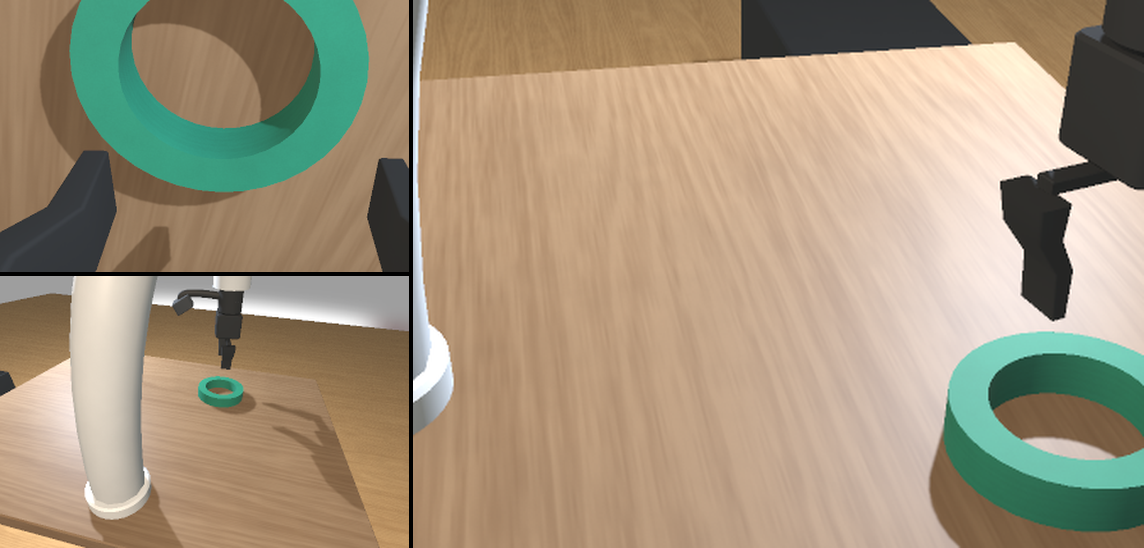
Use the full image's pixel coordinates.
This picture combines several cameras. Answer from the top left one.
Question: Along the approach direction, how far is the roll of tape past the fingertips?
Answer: 7.0cm

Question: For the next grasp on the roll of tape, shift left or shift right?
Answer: left

